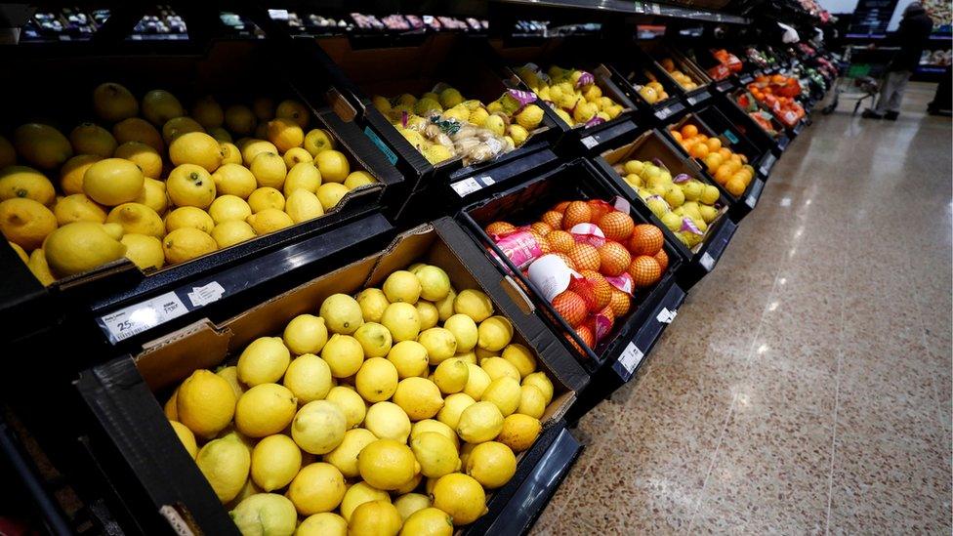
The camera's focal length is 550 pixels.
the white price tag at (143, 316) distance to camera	0.464 m.
